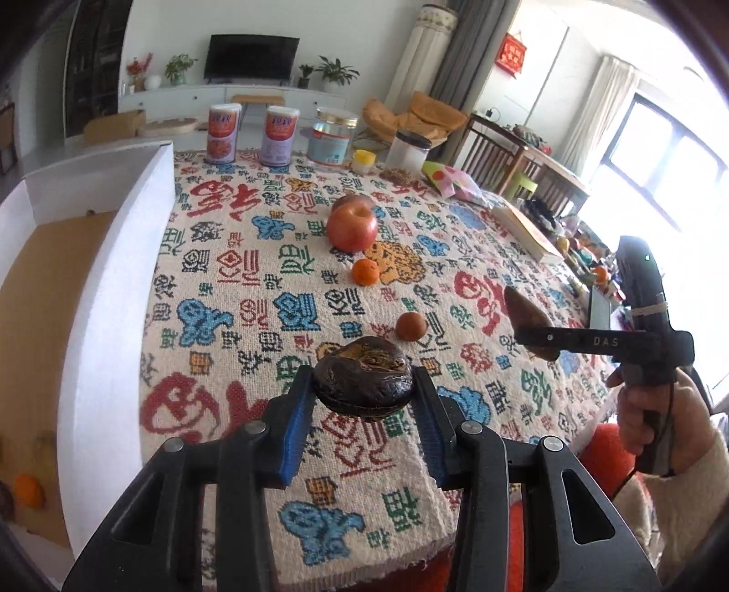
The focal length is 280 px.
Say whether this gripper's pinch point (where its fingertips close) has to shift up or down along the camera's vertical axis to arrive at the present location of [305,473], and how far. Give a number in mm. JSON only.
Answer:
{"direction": "down", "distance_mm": 97}

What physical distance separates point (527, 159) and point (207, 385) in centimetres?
322.6

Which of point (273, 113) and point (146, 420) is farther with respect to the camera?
point (273, 113)

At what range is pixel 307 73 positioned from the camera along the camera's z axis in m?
2.005

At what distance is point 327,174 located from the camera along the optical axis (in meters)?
0.529

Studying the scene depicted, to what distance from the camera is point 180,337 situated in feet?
0.727

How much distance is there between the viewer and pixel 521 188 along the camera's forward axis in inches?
73.30

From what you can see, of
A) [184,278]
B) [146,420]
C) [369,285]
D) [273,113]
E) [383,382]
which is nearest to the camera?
[383,382]

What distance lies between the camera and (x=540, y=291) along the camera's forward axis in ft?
1.560

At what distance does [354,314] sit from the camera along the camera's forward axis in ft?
0.995

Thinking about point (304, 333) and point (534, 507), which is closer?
point (534, 507)

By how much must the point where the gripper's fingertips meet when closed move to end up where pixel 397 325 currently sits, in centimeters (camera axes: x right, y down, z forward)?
(3.8, -1.0, 16.2)

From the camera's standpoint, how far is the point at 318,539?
5.86 inches

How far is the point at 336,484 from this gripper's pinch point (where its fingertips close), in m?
0.120

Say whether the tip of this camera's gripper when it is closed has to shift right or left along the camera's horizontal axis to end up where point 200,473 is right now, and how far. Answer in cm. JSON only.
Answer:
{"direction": "left", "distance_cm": 4.6}

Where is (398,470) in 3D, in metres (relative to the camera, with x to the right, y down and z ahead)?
(0.031, 0.140, 0.202)

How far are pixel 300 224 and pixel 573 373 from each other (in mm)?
484

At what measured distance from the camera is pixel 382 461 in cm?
20.5

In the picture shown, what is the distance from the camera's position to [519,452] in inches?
2.62

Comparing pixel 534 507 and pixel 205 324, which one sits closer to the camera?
pixel 534 507

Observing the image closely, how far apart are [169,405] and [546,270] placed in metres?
0.718

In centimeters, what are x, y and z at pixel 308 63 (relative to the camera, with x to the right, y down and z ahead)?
(-50.4, -227.0, 193.9)

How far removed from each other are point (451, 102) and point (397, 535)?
9.547 feet

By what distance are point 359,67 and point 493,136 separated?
1.489 meters

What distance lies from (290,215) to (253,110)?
2.481 metres

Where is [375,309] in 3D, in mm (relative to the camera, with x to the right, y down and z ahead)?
(16, 9, 318)

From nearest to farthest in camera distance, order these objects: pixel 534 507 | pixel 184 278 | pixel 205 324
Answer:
pixel 534 507 → pixel 205 324 → pixel 184 278
